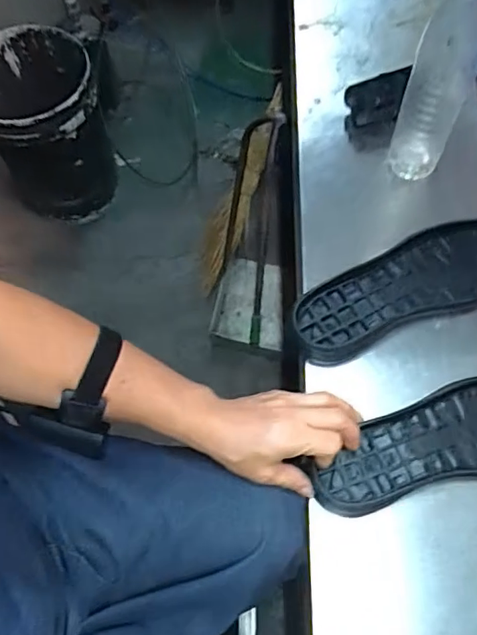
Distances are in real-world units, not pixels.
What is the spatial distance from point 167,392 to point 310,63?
54.5 centimetres

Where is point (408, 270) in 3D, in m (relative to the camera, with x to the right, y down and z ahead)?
(0.193, -0.048, 0.604)

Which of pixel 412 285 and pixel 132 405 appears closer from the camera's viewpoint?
pixel 132 405

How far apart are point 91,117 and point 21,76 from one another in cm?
24.1

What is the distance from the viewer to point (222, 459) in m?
0.438

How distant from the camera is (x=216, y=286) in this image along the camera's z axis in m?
1.434

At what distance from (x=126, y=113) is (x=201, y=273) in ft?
1.983

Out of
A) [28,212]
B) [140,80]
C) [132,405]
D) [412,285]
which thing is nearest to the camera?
[132,405]

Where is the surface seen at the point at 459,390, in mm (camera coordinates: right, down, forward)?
(226, 78, 522)

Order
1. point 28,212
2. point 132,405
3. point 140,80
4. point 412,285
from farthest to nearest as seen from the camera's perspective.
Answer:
point 140,80
point 28,212
point 412,285
point 132,405

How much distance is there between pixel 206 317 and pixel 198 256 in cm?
20.8

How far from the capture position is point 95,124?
1.389 metres

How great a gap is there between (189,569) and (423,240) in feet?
1.441

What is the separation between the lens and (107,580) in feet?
1.425

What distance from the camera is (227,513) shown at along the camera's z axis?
1.435ft

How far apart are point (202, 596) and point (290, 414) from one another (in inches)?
7.44

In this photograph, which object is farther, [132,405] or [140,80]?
[140,80]

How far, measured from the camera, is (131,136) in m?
1.738

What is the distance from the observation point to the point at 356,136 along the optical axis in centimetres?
71.0

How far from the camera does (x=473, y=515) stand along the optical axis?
1.534 ft

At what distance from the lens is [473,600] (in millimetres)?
435

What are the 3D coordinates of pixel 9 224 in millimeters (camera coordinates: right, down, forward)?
(-692, -265, 1628)

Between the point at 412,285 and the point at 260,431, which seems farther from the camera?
the point at 412,285
